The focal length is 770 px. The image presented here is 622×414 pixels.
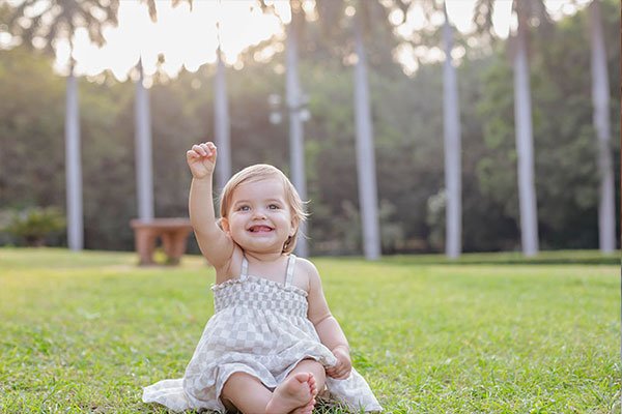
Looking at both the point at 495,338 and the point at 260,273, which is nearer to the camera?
the point at 260,273

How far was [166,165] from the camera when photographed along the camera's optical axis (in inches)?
1257

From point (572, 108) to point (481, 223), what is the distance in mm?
6397

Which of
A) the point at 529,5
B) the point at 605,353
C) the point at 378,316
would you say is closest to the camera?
the point at 605,353

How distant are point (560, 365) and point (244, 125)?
28843mm

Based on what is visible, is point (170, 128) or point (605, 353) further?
point (170, 128)

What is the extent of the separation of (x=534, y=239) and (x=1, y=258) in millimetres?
13993

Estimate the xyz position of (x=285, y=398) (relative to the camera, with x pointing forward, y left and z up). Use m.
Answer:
(2.51, 0.08, -0.63)

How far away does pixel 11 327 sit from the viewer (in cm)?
538

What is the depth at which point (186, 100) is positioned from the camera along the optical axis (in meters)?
32.9

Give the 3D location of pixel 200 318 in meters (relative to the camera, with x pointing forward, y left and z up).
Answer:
(6.12, 0.88, -0.89)

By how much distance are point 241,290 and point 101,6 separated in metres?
20.7

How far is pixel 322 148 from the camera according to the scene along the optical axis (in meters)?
32.6

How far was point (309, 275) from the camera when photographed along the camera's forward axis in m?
3.09

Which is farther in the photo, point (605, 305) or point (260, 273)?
point (605, 305)

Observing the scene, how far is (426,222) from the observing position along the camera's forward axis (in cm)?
3206

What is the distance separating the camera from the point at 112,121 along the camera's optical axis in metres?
30.3

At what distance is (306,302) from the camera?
304 centimetres

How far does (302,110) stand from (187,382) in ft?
64.0

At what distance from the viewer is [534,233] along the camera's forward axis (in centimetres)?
2175

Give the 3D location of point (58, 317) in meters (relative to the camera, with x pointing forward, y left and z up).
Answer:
(6.20, 2.03, -0.89)

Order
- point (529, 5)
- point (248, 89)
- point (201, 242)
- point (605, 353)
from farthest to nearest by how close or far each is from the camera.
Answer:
point (248, 89), point (529, 5), point (605, 353), point (201, 242)

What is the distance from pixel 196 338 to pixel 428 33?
1218 inches
